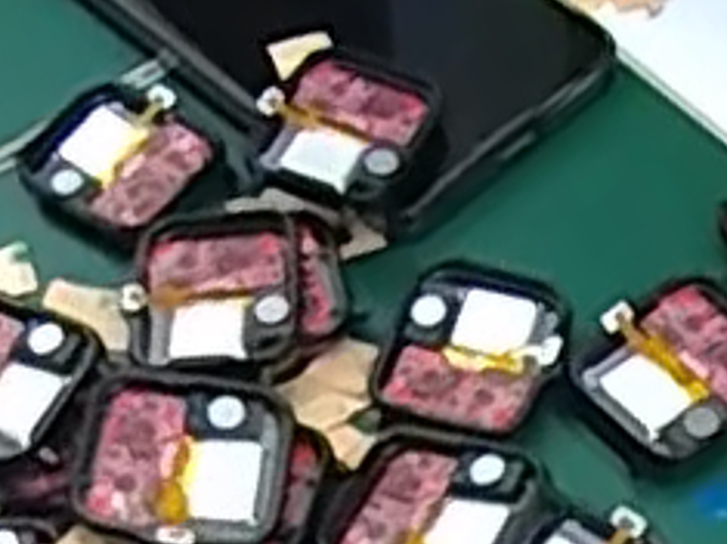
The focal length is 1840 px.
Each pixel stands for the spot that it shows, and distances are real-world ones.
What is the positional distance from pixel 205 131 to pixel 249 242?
0.05 metres

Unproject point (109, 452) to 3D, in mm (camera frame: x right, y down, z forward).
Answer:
(-52, 37, 379)

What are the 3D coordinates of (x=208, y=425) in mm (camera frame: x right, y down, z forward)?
(-32, 32, 385)

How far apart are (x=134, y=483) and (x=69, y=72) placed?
0.14 m

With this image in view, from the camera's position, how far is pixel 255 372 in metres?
0.39

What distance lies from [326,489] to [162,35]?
14.5cm

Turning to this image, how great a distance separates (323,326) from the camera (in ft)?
1.34

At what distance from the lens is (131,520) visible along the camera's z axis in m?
0.37

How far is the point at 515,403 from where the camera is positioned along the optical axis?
1.290ft

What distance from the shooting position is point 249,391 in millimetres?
389

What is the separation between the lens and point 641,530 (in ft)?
1.20

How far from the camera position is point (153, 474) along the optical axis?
37.8 cm

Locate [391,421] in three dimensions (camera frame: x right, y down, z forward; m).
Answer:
(0.006, 0.032, 0.396)

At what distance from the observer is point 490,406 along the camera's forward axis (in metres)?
0.39

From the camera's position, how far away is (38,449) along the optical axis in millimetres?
385

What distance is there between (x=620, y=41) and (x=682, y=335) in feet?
0.30

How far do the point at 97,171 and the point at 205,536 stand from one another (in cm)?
11.0
